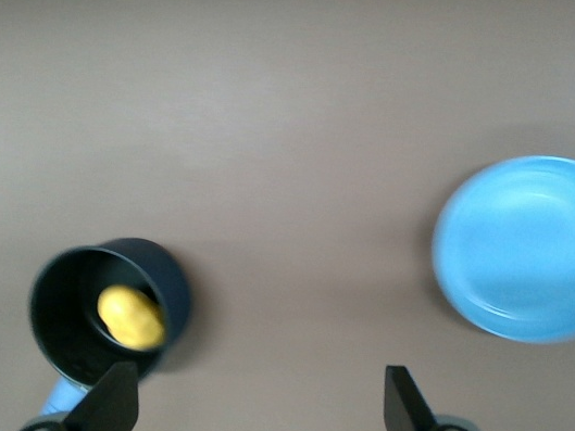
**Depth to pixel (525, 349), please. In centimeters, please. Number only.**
46.3

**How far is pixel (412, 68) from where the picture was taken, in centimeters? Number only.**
45.1

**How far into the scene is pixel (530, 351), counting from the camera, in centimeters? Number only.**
46.2

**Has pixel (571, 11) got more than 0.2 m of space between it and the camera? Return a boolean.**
true

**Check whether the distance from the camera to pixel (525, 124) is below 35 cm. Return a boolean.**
false

